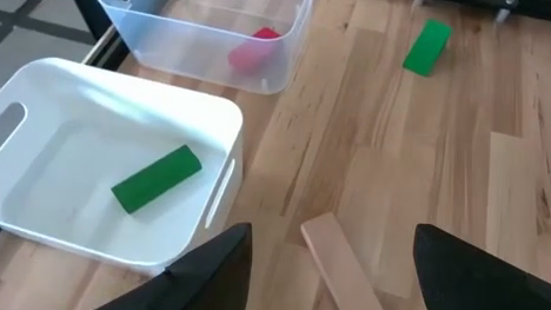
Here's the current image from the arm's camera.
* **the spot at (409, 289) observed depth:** 0.296 metres.
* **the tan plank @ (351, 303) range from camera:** 0.280 metres.
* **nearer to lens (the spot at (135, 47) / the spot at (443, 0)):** The spot at (135, 47).
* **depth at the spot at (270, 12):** 0.481 metres.
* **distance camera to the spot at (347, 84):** 0.419 metres.
